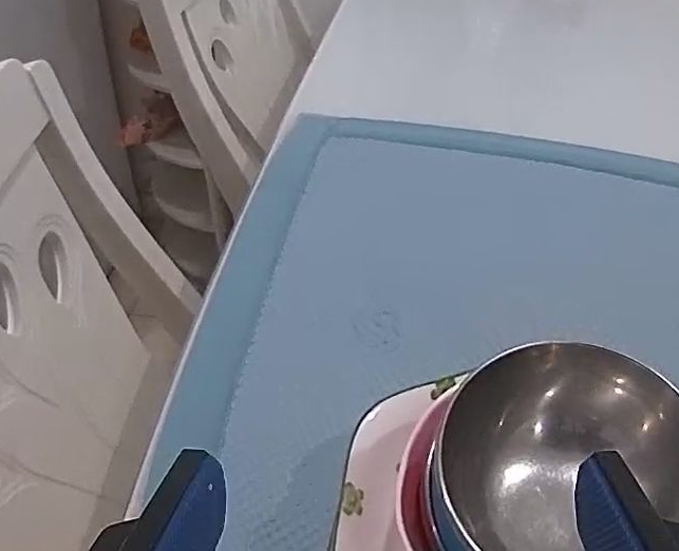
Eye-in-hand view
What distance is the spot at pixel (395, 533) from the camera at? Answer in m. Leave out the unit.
0.287
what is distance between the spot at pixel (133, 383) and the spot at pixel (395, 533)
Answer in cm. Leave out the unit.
32.4
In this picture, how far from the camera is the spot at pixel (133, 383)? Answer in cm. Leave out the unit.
53.7
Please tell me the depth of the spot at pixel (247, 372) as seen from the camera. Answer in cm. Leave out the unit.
41.5
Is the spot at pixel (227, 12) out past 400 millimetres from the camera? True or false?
True.
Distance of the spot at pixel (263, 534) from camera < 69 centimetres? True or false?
True.
